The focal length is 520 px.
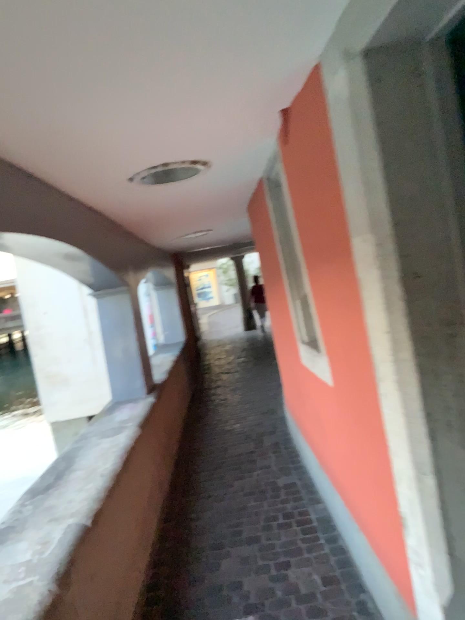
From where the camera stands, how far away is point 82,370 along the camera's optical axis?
396 centimetres

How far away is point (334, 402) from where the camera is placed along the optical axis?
2.26 meters

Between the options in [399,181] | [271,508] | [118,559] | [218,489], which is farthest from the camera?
[218,489]

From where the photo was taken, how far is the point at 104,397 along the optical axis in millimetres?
4094

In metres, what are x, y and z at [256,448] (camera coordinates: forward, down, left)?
(4.12, 1.14, -0.20)

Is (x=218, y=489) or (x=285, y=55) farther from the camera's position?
(x=218, y=489)

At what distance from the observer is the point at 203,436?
4.64 meters

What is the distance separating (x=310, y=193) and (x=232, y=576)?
182cm

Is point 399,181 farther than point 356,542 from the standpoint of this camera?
No

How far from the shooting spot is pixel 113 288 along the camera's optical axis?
4.01m

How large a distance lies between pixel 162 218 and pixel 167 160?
5.90 feet

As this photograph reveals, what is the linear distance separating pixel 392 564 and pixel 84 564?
3.52 feet

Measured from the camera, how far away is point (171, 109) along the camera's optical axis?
1.67m

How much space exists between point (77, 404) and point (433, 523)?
9.89 ft

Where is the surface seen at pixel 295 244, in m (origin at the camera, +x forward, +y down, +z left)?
(2.83, -0.32, -0.35)

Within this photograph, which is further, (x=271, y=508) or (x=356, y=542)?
(x=271, y=508)

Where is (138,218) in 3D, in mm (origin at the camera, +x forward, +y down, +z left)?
(3896, -636, 696)

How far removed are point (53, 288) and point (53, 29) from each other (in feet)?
8.71

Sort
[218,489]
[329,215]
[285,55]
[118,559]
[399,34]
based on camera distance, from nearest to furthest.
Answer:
[399,34]
[285,55]
[329,215]
[118,559]
[218,489]

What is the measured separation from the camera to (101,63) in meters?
1.24

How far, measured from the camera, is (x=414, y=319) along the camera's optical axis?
137cm

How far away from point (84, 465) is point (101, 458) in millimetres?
103

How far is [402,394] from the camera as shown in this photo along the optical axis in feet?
4.62
